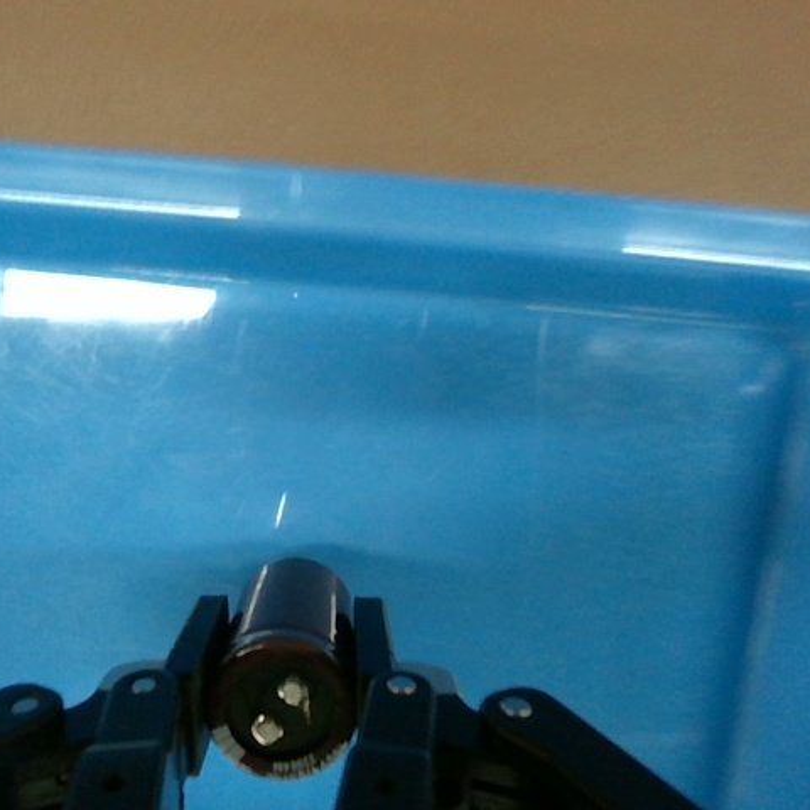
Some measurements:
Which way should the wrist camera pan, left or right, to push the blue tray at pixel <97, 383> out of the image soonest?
Right.

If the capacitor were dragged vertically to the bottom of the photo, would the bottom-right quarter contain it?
No.

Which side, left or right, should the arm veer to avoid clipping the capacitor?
Right.

